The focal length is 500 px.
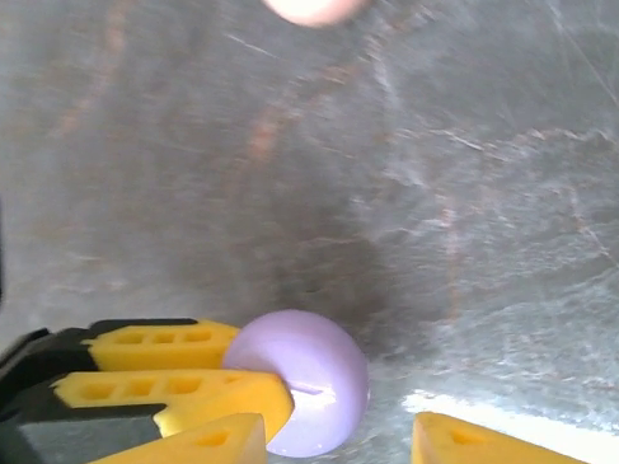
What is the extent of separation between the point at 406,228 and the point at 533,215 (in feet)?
0.137

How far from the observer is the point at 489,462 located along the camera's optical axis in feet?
0.222

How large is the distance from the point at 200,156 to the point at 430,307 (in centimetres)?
12.6

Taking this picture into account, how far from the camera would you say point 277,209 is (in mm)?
203

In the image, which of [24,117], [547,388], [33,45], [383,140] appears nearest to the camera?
[547,388]

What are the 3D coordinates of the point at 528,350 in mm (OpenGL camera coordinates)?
(66, -36, -145)

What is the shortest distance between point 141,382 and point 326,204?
0.285 ft

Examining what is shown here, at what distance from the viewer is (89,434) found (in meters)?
0.129

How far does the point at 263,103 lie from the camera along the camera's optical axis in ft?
0.648

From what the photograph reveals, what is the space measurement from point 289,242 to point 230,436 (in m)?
0.127

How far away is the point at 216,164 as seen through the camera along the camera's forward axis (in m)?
0.223

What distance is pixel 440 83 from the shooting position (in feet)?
0.487

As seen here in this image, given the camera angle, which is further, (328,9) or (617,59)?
(328,9)

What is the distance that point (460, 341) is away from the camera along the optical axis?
0.522 ft

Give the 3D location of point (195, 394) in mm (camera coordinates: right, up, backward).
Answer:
(-32, -46, -140)

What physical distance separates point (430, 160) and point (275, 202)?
0.072 metres

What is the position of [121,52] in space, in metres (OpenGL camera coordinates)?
(-0.094, 0.089, -0.255)

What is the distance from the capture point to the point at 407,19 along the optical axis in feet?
0.497

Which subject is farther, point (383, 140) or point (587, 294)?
point (383, 140)

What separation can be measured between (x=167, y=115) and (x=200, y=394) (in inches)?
5.77

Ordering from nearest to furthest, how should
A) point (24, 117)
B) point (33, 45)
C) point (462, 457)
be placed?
point (462, 457)
point (33, 45)
point (24, 117)

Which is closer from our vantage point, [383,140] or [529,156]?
[529,156]

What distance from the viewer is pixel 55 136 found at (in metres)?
0.320
